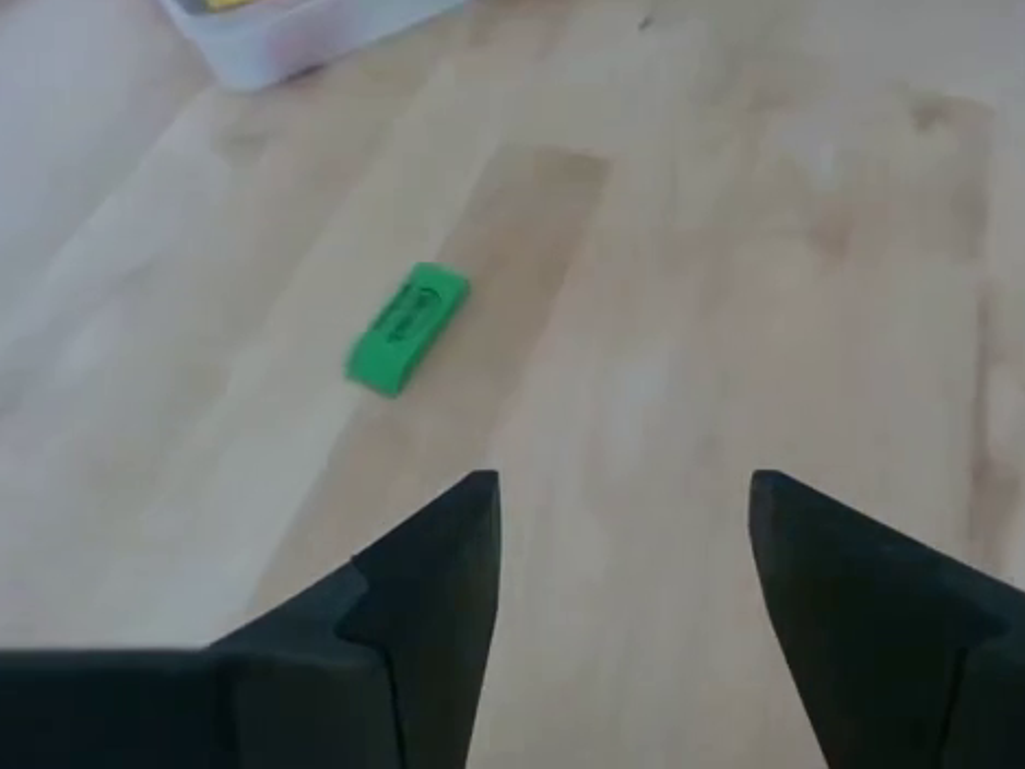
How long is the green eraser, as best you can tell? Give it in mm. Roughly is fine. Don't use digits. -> fifty millimetres
